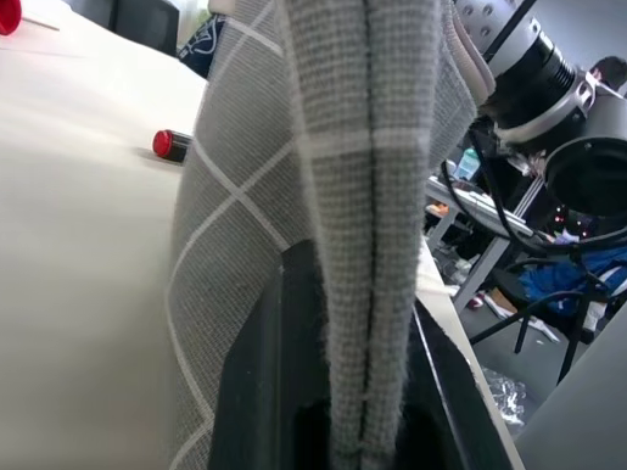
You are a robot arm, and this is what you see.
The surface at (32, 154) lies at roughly 0.252 m from the camera.
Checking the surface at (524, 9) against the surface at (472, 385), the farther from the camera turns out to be the surface at (524, 9).
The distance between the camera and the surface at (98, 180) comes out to 0.264 m.
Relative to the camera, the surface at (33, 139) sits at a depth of 0.268 m.
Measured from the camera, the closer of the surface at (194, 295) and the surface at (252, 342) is the surface at (252, 342).
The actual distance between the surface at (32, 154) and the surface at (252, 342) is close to 0.241 m.
